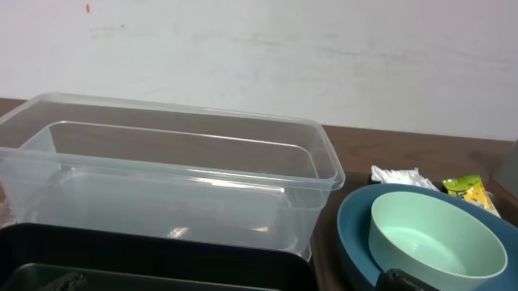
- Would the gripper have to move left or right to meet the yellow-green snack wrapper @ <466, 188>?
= right
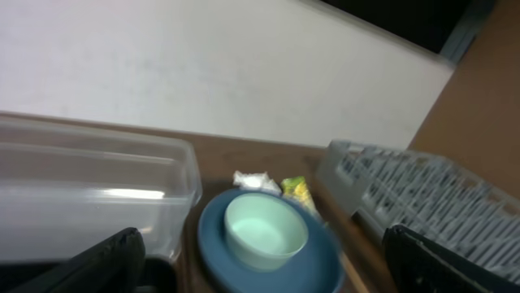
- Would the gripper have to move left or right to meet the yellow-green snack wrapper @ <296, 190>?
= right
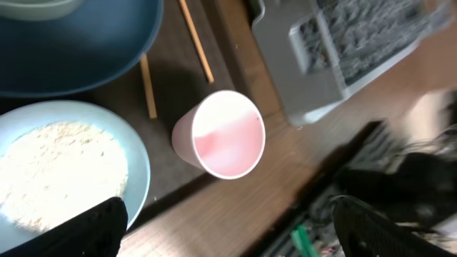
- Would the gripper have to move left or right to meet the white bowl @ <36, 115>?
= left
